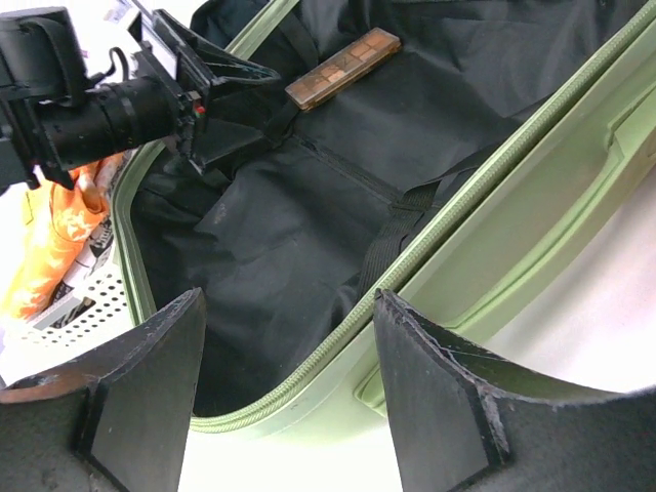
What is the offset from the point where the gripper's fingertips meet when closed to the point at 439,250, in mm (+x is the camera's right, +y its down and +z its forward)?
(61, -15, 46)

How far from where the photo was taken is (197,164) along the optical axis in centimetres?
43.6

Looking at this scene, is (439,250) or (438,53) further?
(438,53)

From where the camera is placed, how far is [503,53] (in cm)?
37.2

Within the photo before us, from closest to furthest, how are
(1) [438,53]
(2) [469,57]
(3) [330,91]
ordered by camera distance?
(2) [469,57]
(1) [438,53]
(3) [330,91]

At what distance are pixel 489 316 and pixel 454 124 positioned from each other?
0.213 meters

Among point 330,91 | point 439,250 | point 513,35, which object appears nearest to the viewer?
point 439,250

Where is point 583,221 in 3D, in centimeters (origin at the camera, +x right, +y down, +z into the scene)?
(11.3, -1.1, 20.5)

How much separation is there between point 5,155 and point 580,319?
396 mm

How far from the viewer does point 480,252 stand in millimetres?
201

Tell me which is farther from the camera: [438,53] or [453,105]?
[438,53]

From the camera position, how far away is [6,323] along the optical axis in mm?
505

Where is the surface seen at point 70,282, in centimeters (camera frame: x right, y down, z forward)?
(-29.2, 4.1, 47.8)

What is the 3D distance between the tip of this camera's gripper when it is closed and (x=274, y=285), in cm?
22.5

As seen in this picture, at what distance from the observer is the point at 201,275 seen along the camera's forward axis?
43.0 cm

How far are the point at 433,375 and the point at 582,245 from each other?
0.161 metres

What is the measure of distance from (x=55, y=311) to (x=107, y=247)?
0.312 ft

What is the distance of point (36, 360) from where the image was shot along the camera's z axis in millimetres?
608

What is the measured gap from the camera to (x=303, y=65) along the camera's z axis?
20.96 inches

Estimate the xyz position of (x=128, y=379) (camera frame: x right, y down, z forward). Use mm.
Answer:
(-35, 24, 76)

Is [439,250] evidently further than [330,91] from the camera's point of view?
No

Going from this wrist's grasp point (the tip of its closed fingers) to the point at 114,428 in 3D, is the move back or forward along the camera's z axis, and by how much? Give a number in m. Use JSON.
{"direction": "back", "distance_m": 0.079}

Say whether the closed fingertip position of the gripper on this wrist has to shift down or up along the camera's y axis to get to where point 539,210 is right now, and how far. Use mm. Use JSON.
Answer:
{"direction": "up", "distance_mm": 33}

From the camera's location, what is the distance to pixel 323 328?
0.998 ft

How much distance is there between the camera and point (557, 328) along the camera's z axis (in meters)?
0.262

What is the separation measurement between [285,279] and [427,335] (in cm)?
27.3

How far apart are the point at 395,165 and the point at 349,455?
234 mm
